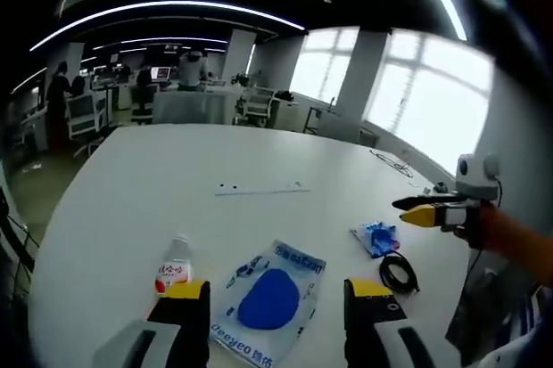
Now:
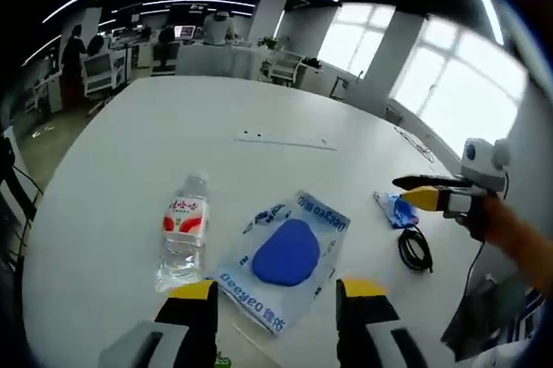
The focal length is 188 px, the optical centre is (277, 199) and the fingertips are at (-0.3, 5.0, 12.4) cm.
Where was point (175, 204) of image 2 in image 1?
[163, 268]
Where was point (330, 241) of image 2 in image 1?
[309, 285]
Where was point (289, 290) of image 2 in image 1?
[274, 332]
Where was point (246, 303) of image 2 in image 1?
[236, 347]
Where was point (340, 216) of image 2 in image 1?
[316, 259]
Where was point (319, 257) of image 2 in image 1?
[299, 300]
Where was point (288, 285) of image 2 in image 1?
[273, 328]
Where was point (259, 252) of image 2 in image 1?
[244, 302]
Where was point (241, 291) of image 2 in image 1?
[230, 338]
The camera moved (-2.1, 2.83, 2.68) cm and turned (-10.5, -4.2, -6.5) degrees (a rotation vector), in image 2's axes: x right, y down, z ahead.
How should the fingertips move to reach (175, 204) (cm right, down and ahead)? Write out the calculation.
In image 1: (163, 268)
Lens distortion: too large to triangulate
Depth ≈ 18.6 cm
Right of the camera ≈ -11.3 cm
Down from the camera ≈ 0.6 cm
From the fingertips = (right, down, depth) − fingertips = (-11.3, 0.6, 18.6) − (-0.3, 5.0, 12.4) = (-11.0, -4.4, 6.2) cm
Between the fingers? no
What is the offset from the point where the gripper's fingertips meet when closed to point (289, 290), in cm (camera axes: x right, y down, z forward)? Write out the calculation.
In image 1: (274, 332)
Lens distortion: too large to triangulate
Depth ≈ 21.0 cm
Right of the camera ≈ 1.5 cm
Down from the camera ≈ 11.1 cm
From the fingertips = (right, down, depth) − fingertips = (1.5, 11.1, 21.0) − (-0.3, 5.0, 12.4) = (1.8, 6.1, 8.6) cm
Between the fingers? no
